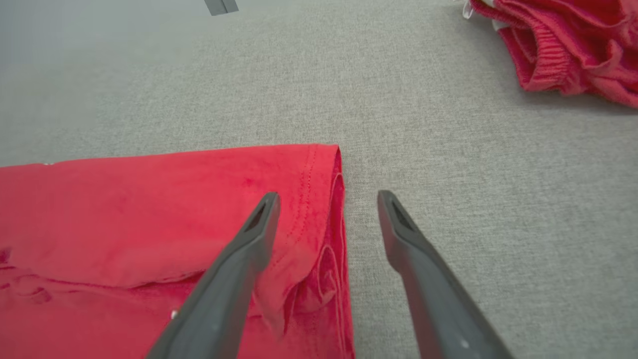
> Identify the one closer to the camera: the spot at (173, 226) or the spot at (159, 30).
spot at (173, 226)
> Could you check if the spot at (331, 66) is closer to the camera than 10 cm? Answer yes or no.
no
> 30 cm — is the red hem at (329, 199) closer than that to the camera? Answer yes or no.
yes
> How far is the spot at (269, 165) from where the picture was taken, in cm?
15.4
> How much distance separates the camera from the spot at (131, 289), in cm?
13.7
